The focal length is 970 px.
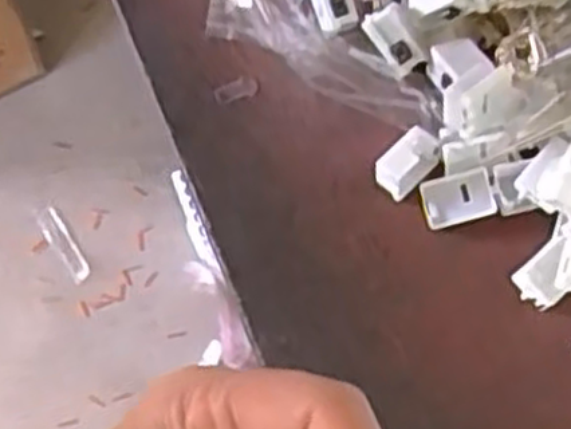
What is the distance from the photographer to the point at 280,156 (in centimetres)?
39.8

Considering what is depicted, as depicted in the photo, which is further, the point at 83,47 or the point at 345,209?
the point at 83,47

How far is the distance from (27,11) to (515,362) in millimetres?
1126

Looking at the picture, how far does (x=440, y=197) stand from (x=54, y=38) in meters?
1.030

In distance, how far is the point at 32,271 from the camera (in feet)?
3.838

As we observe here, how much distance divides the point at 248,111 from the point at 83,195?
2.697 ft

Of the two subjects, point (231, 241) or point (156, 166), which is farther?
point (156, 166)

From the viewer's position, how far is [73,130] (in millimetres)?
1234

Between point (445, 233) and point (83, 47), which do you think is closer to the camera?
point (445, 233)

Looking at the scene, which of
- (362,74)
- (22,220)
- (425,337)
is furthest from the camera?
(22,220)

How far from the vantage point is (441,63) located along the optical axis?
1.243ft

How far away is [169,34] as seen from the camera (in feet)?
1.381

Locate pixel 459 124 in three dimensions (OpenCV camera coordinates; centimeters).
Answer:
(6.3, -3.3, 35.0)

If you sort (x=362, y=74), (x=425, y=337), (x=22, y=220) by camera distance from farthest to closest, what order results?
(x=22, y=220)
(x=362, y=74)
(x=425, y=337)

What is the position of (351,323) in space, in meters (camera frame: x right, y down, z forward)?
(0.025, 0.041, 0.358)

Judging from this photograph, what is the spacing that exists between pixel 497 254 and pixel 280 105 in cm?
11.1

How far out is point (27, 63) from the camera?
1.236 m

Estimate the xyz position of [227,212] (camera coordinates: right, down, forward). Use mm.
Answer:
(-23, -1, 386)

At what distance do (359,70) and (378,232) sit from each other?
0.071 metres

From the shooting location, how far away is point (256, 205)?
0.387 meters

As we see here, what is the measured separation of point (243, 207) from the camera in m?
0.387

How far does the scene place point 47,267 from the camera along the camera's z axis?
3.827 ft

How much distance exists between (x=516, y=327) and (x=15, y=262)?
90.9cm
